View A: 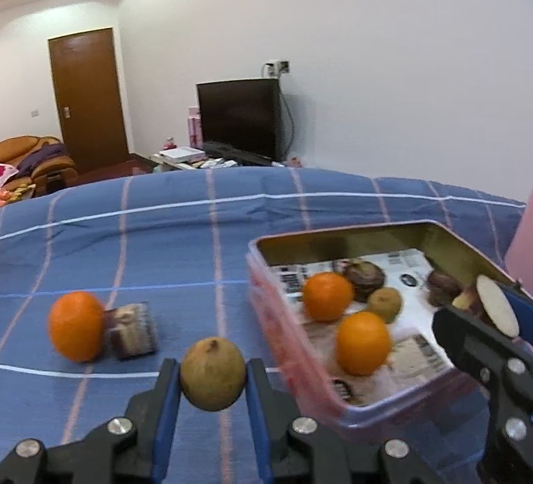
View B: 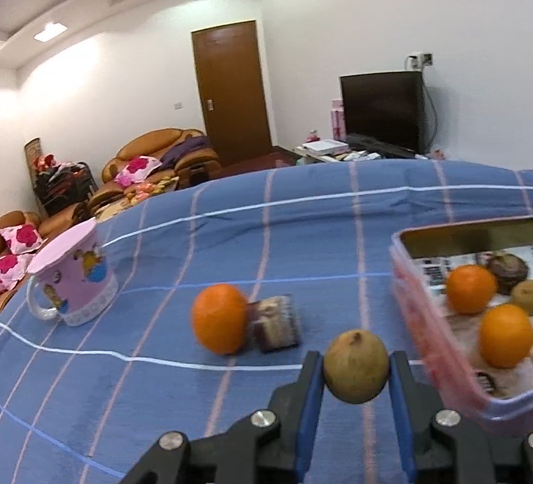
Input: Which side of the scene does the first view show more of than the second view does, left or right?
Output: Right
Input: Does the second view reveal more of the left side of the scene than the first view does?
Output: Yes
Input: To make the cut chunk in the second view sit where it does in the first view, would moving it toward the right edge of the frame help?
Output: No
